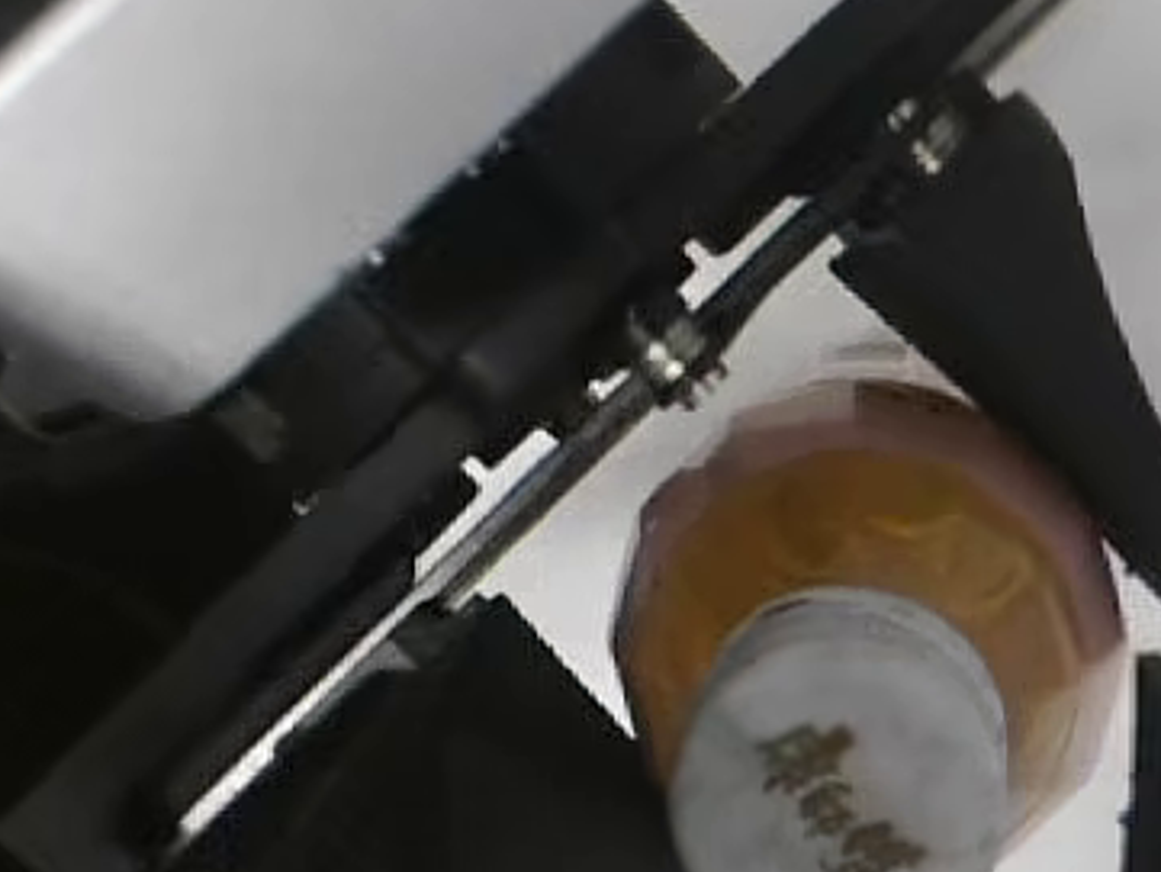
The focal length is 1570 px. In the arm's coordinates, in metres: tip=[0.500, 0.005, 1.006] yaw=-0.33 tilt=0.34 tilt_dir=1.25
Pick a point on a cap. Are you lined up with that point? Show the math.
Cap: at (841, 812)
Spot straight below the gripper: (796, 728)
Error right in the picture ≈ 0.004 m
Error up in the picture ≈ -0.008 m
Picture right, in the arm's axes = (cos(yaw), sin(yaw)) = (cos(-0.33), sin(-0.33)) = (0.946, -0.324)
Picture up, in the arm's axes = (-sin(yaw), cos(yaw)) = (0.324, 0.946)
Move = error right × picture right + error up × picture up = 0.004 × (0.946, -0.324) + (-0.008) × (0.324, 0.946) = (0.001, -0.009) m
Target = tip + move = (0.500, 0.005) + (0.001, -0.009) = (0.501, -0.004) m
Distance to move = √(0.001² + (-0.009)²) = 0.009 m
Lined up (within 0.02 m)? 0.009 < 0.02, so yes
